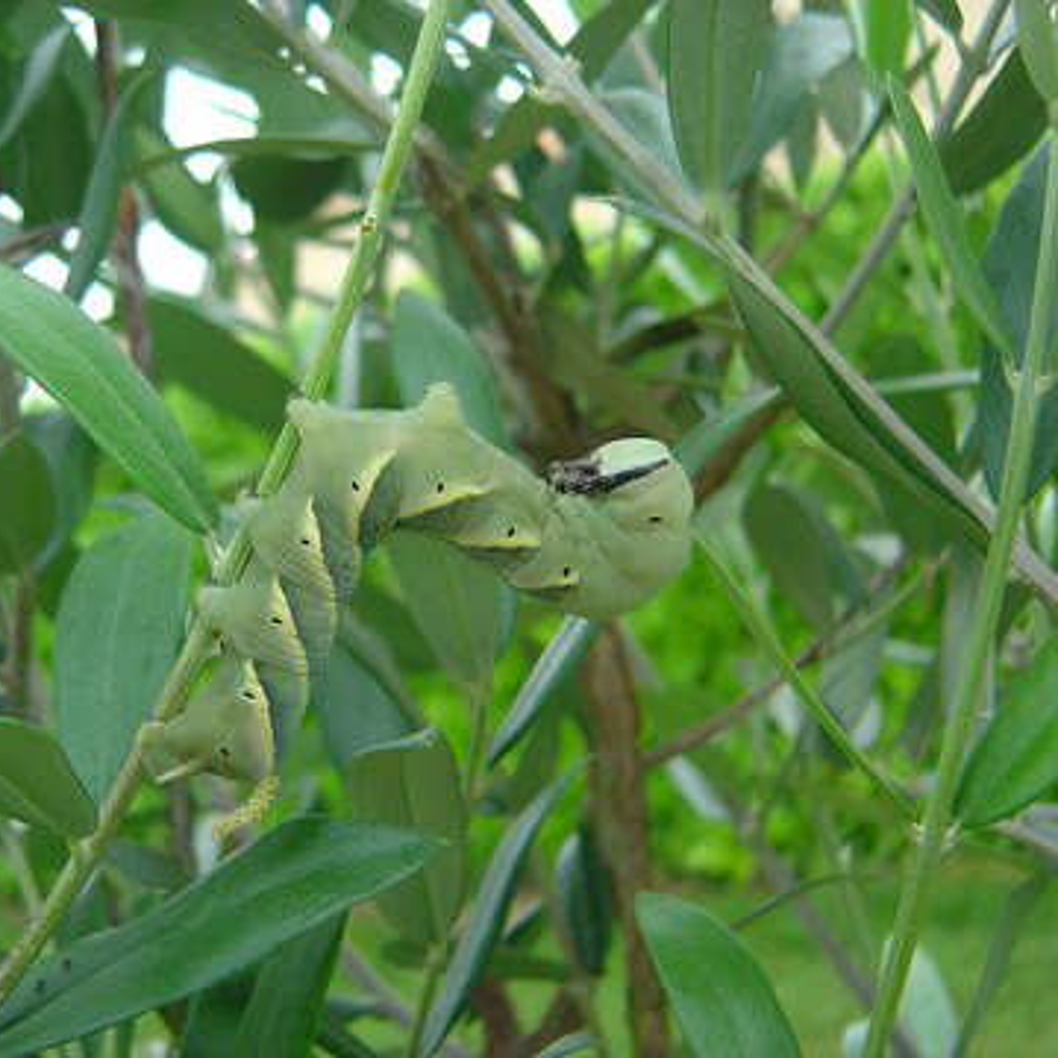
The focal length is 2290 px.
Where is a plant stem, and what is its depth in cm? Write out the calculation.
Pixel: (797, 680)
Opposite edges: (697, 533), (906, 818)
Size in the image = √((906 − 697)² + (818 − 533)²) = 353 px
Real size ≈ 4.1 cm
Depth = focal length × real size ÷ size in the image = 2290 × 4.1 ÷ 353 = 26.6 cm
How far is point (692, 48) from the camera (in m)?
0.281
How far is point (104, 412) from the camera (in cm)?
24.8
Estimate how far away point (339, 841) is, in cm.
25.4
